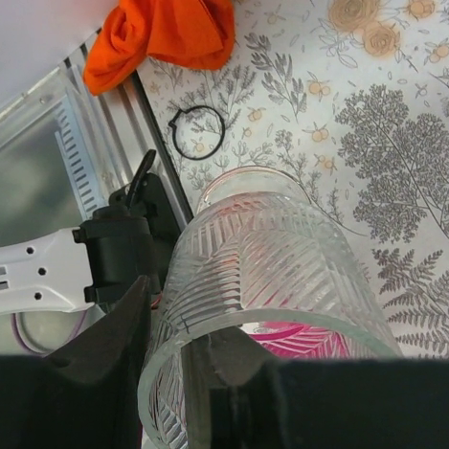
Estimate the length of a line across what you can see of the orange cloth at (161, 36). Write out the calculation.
True size ≈ 16.2 cm
Edges: (90, 51), (234, 21)
Size in the image = √((234 - 90)² + (51 - 21)²) = 147 px
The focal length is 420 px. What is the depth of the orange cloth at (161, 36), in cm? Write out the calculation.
Distance = focal length × true size / size in the image = 420 × 16.2 / 147 = 46.3 cm
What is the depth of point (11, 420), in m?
0.031
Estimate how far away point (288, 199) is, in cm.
13.7
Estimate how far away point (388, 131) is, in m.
0.372
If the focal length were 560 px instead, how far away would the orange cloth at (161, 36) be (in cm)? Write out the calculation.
Distance = focal length × true size / size in the image = 560 × 16.2 / 147 = 61.7 cm
